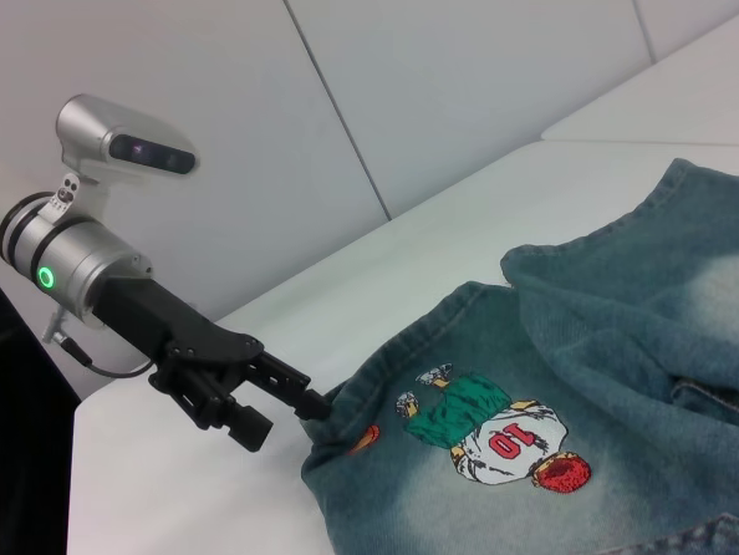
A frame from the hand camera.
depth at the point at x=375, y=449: 17.3 inches
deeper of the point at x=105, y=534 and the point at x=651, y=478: the point at x=105, y=534
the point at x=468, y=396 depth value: 17.5 inches
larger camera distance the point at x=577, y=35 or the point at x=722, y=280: the point at x=577, y=35
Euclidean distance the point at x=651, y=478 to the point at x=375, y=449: 6.7 inches
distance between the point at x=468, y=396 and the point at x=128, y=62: 20.2 inches
